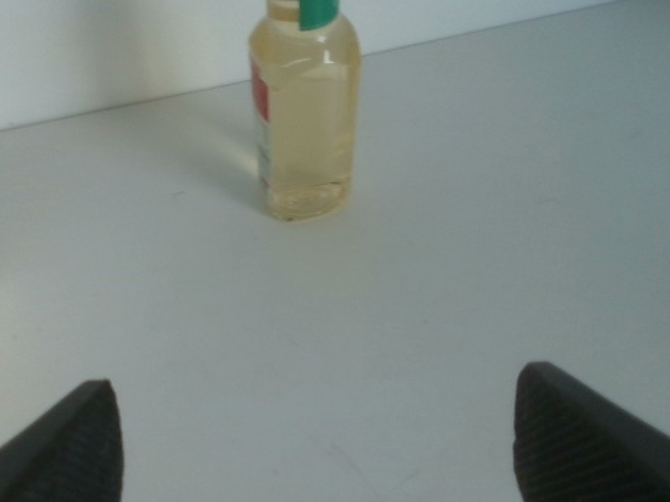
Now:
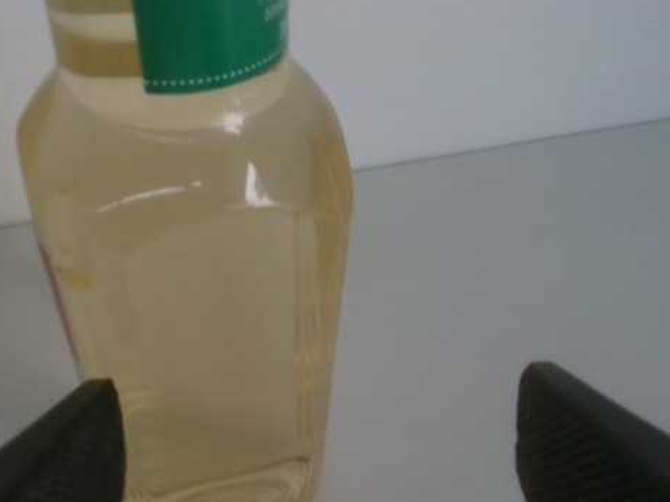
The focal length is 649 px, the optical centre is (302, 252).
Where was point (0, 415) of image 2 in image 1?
[207, 176]
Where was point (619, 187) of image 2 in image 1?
[535, 48]
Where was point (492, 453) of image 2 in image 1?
[438, 182]
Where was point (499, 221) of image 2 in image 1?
[457, 74]
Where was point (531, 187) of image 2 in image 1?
[480, 52]
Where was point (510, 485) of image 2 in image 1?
[444, 194]
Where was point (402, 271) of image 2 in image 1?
[398, 104]
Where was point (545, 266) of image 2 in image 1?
[480, 97]
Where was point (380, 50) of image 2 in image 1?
out of view
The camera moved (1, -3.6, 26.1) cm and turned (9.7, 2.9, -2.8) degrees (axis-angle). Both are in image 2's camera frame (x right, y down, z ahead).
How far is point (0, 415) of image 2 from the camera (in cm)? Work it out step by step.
Same point in image 1: (207, 176)
Lens distortion: small
Without the rotation = (207, 176) rotated by (-9.7, -2.9, 2.8) degrees = (175, 281)
Disparity in x = 175 - 0 = 175 px
Pixels from centre = 175 - 302 = -127 px
Depth = (focal length * move right - pixels from centre * move ahead) / disparity = (649 * 1 - (-127) * 26.1) / 175 = (649 - (-3314.7)) / 175 = 3963.7 / 175 = 22.6 cm
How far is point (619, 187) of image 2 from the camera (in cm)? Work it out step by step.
Same point in image 1: (535, 48)
Lens distortion: small
Without the rotation = (535, 48) rotated by (-9.7, -2.9, 2.8) degrees = (498, 176)
Disparity in x = 498 - 619 = -121 px
Pixels from centre = 498 - 302 = 196 px
Depth = (focal length * move right - pixels from centre * move ahead) / disparity = (649 * 1 - 196 * 26.1) / (-121) = (649 - 5115.6) / (-121) = -4466.6 / (-121) = 36.9 cm
